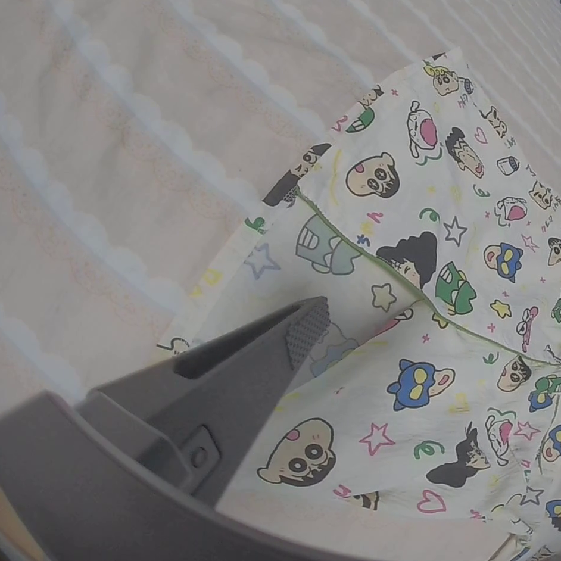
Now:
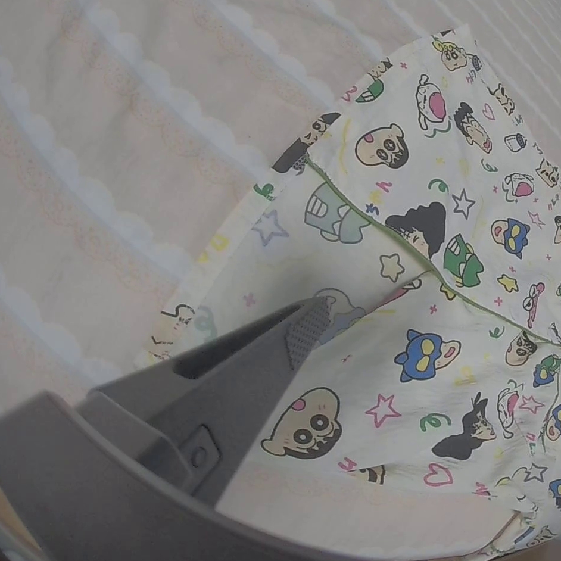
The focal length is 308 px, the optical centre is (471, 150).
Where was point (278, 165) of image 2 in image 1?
[269, 198]
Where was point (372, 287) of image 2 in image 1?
[364, 318]
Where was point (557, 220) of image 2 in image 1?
[550, 242]
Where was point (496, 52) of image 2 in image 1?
[488, 74]
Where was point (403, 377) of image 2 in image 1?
[396, 406]
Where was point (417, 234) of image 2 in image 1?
[408, 265]
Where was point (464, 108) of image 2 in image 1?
[455, 133]
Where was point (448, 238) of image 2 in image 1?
[440, 266]
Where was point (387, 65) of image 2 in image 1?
[378, 92]
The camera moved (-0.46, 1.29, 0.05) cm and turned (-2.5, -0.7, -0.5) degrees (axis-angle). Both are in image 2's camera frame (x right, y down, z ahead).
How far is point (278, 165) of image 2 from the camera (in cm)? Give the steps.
In image 1: (269, 198)
Lens distortion: too large to triangulate
Estimated depth: about 18.4 cm
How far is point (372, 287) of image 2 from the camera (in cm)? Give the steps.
In image 1: (364, 318)
Lens distortion: too large to triangulate
Estimated depth: about 20.1 cm
